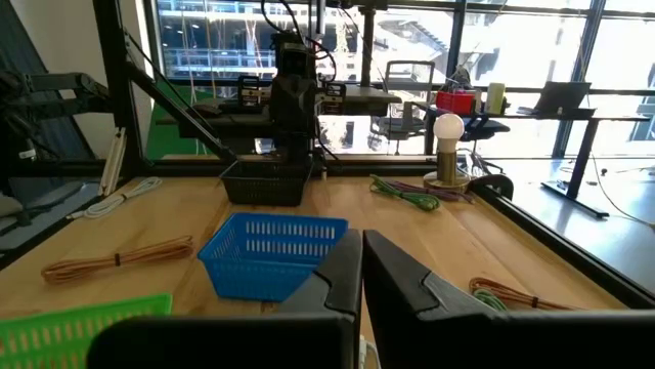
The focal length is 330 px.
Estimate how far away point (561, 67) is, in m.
3.93
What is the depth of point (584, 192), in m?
3.18
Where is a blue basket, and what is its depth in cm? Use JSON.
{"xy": [267, 249], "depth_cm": 44.3}
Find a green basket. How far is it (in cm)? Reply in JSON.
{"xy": [46, 338], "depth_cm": 25.3}
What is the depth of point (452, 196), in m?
0.66
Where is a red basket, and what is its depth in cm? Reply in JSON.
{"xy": [455, 101], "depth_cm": 237.4}
